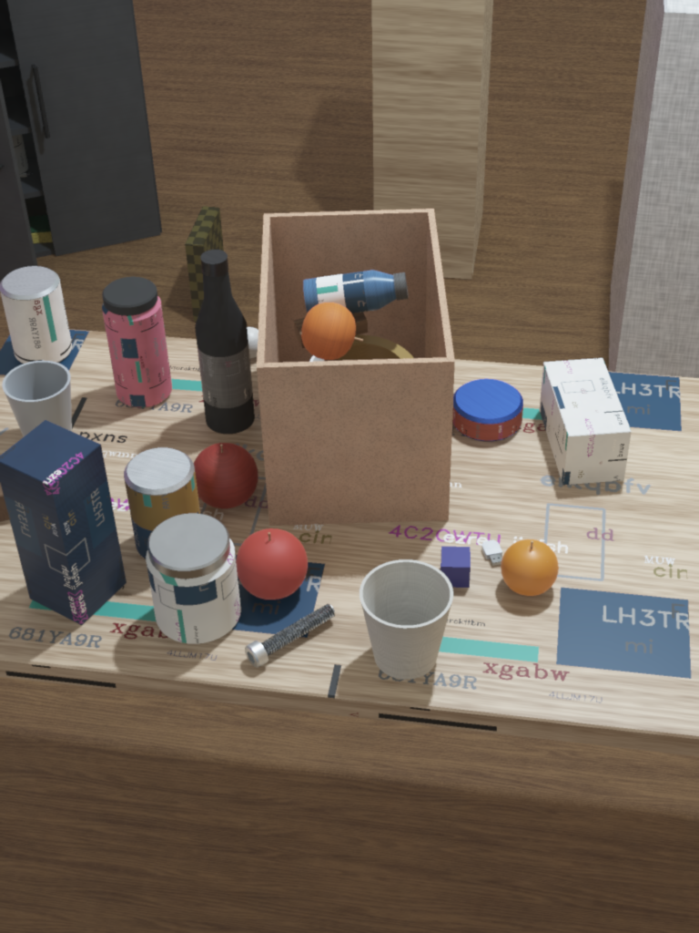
shallower of the bolt at (287, 635) and the jar at (136, 342): the bolt
estimated depth of the cup at (406, 605): 137 centimetres
range to the spot at (52, 540): 133 centimetres
